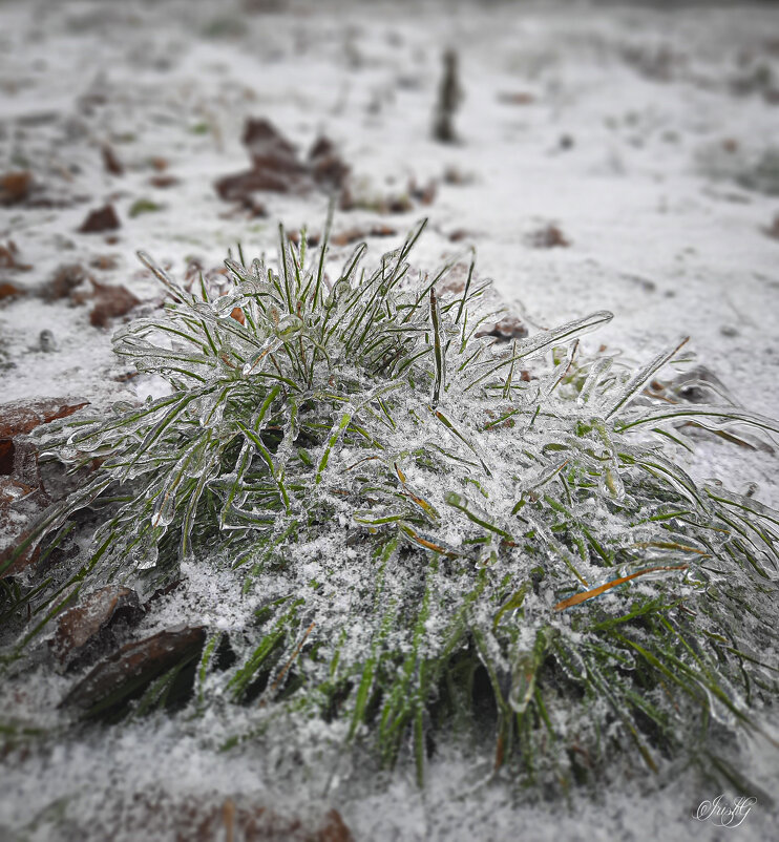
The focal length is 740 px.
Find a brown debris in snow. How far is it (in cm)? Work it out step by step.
Position in the image: (134, 668)
Endpoints: (61, 706), (205, 629)
Span in pixels = √((205 − 61)² + (706 − 629)²) = 163 px
Real span ≈ 6.0 cm
Distance = focal length × real span / span in pixels = 740 × 6.0 / 163 = 27.2 cm
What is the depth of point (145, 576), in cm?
30.4
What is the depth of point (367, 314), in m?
0.347
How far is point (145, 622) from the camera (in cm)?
29.2
